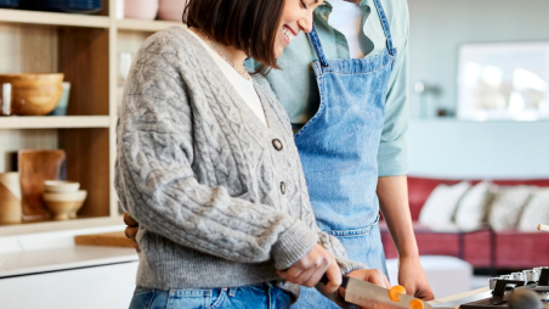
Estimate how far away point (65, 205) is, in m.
3.291
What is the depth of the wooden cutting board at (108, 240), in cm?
324.4
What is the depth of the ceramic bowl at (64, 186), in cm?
328.7
